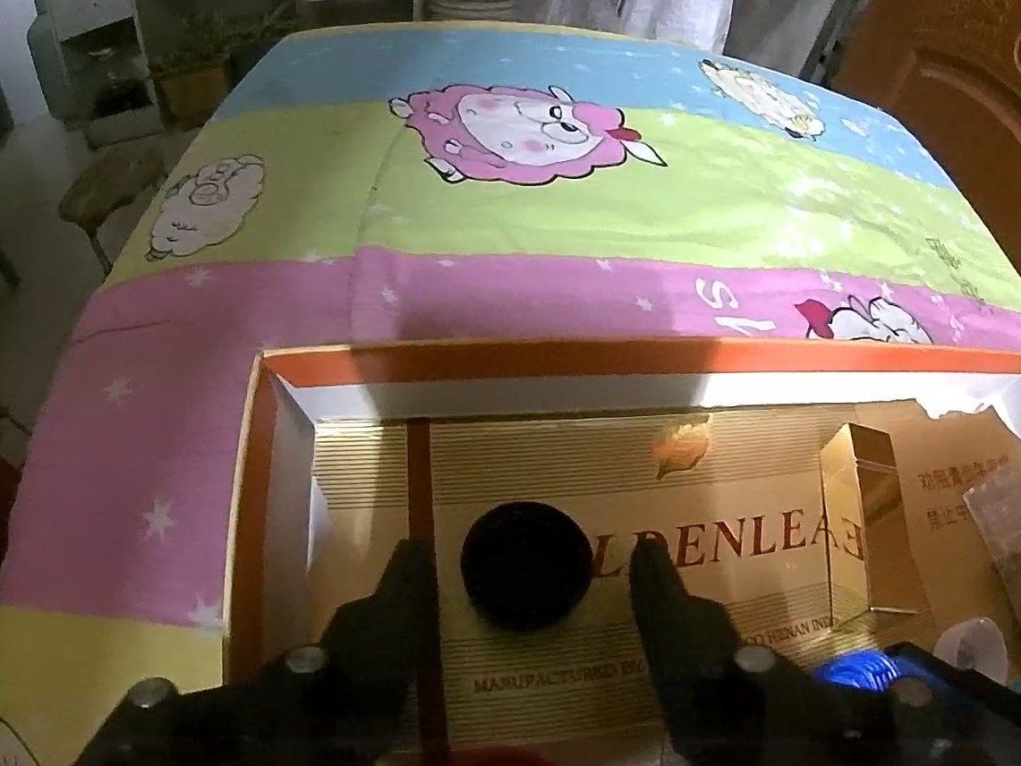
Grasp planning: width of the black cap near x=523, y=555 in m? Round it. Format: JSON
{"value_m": 0.03}

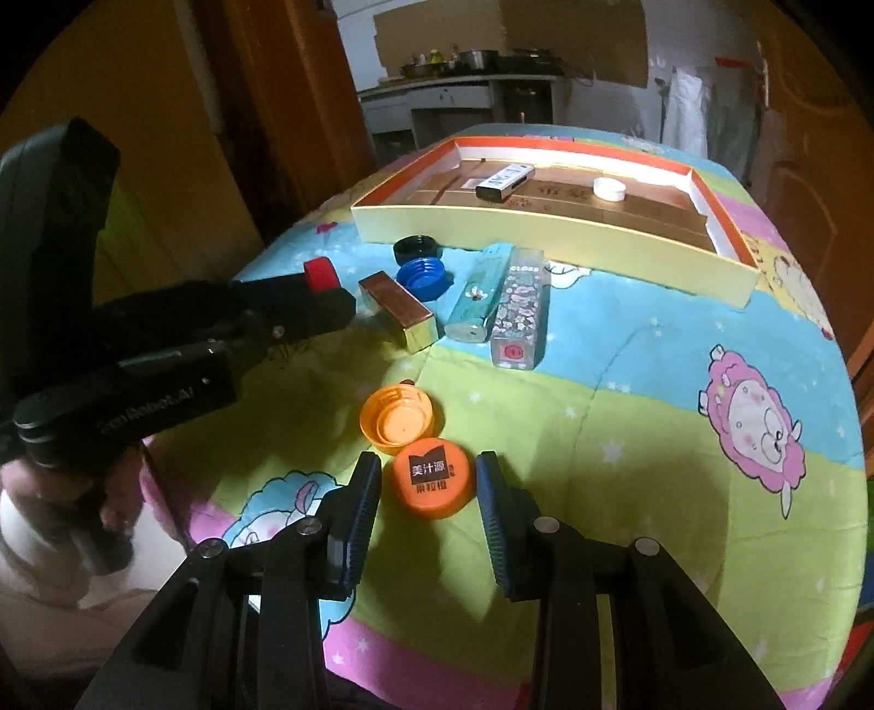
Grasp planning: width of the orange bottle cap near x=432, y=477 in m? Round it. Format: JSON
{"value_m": 0.03}

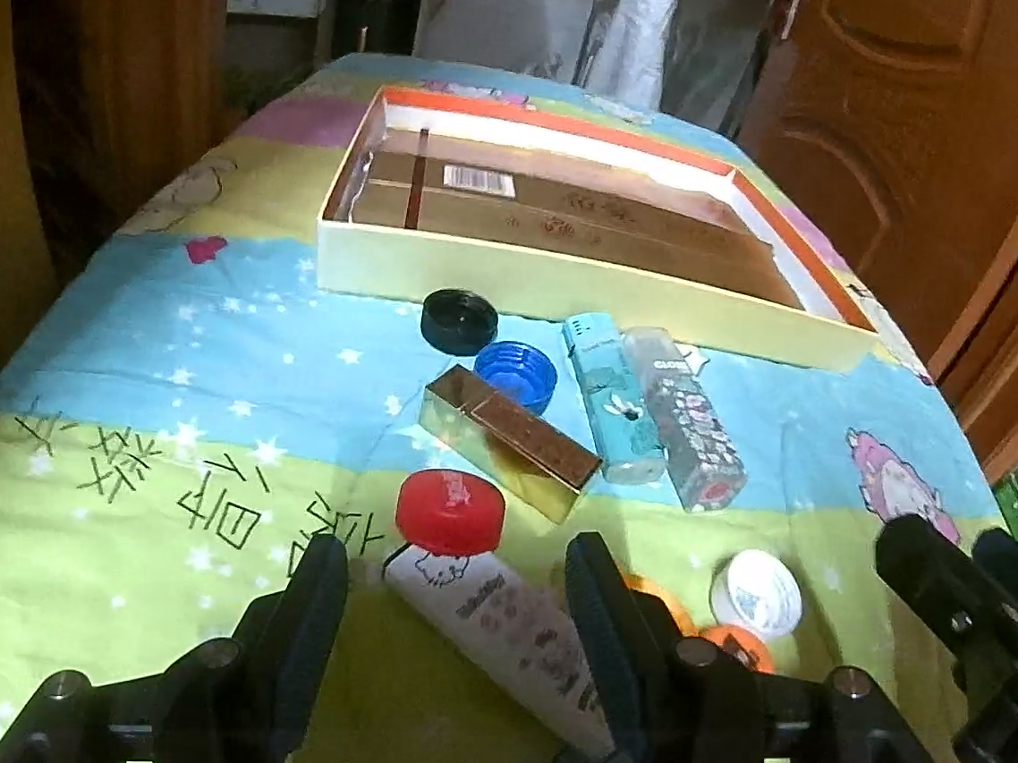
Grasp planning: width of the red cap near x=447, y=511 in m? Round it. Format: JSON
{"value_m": 0.03}

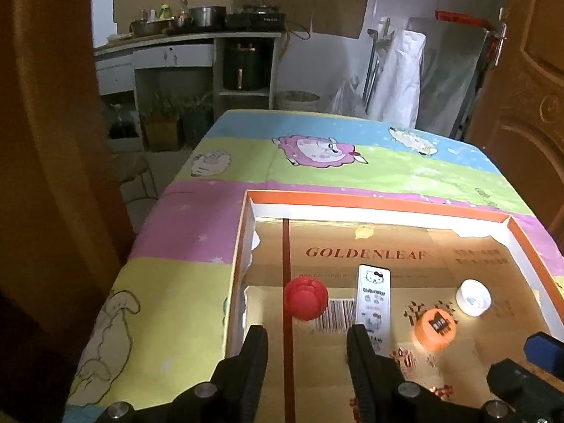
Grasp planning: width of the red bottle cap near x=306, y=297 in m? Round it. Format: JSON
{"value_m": 0.03}

